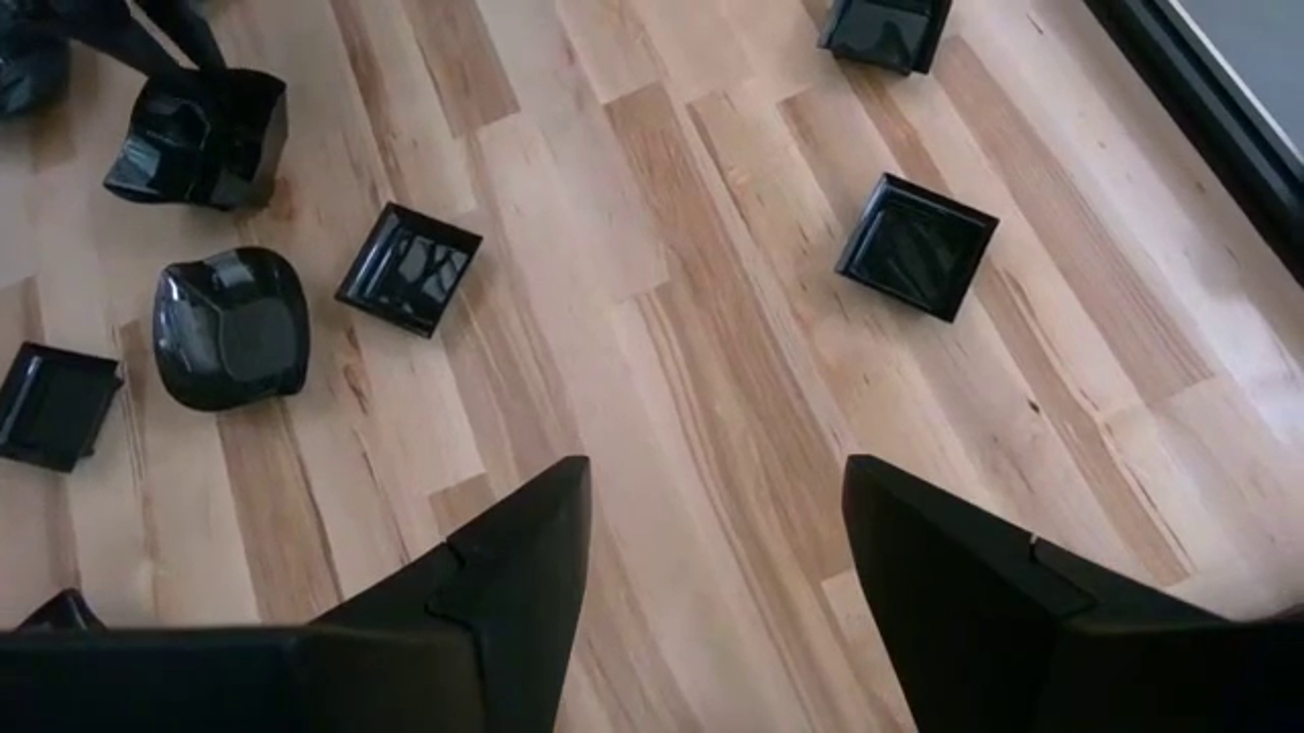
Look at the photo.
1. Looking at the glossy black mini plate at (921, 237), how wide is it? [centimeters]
6.1cm, roughly.
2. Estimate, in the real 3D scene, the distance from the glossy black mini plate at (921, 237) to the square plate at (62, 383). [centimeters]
Best guess: 47.1cm.
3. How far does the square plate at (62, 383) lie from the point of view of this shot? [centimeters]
About 36.0cm.
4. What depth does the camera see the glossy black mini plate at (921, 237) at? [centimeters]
It's 33.6cm away.
